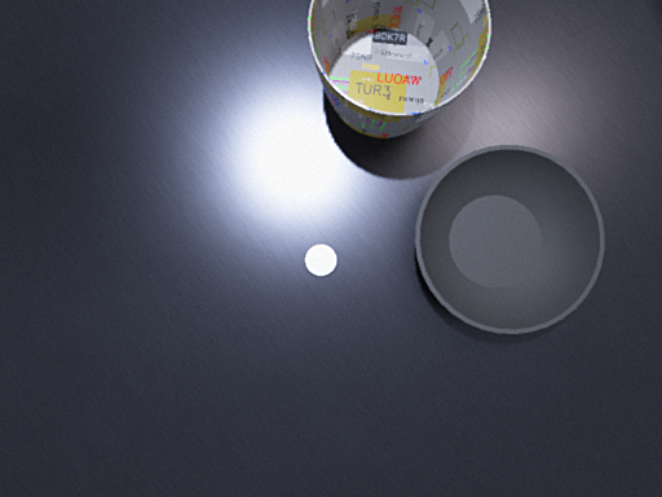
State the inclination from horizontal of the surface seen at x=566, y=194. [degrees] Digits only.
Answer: 57
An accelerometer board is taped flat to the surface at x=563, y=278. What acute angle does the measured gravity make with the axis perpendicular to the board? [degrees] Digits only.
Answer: 51
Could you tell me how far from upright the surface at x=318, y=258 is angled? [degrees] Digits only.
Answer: 90
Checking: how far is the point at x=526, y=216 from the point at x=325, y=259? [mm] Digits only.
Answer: 148
